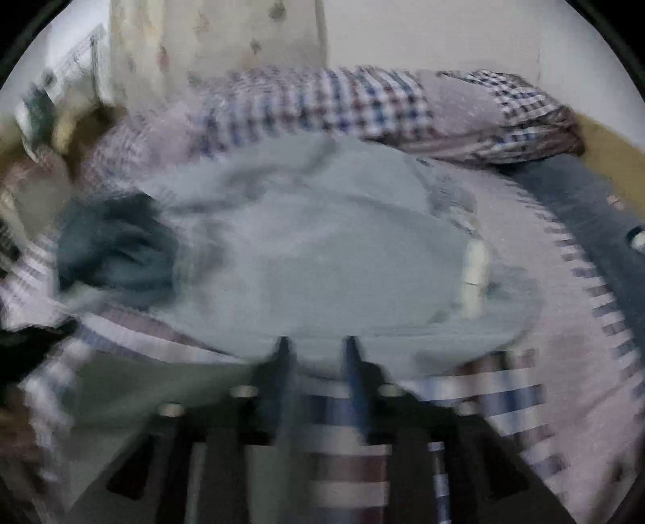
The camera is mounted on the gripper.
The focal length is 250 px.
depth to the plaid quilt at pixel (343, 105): 501 millimeters
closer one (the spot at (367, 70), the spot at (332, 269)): the spot at (332, 269)
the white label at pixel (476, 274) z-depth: 236 millimeters
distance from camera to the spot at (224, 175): 424 millimeters
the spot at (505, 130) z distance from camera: 444 millimeters
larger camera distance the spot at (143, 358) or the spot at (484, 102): the spot at (484, 102)
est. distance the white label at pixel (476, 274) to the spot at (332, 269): 164 millimeters
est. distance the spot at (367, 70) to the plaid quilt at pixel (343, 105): 243 millimeters
